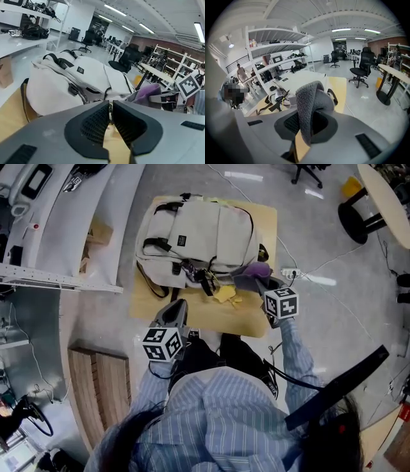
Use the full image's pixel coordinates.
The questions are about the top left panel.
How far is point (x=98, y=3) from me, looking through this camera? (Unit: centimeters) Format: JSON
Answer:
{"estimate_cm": 300.0}
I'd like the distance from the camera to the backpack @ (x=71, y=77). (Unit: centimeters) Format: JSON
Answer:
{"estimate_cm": 26.4}
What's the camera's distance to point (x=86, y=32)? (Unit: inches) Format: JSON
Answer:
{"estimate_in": 131.0}
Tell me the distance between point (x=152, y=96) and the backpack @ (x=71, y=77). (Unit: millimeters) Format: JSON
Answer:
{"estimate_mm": 318}
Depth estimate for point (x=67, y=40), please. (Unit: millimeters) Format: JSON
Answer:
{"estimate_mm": 3978}
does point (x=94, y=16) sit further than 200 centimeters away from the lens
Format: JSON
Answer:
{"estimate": true}
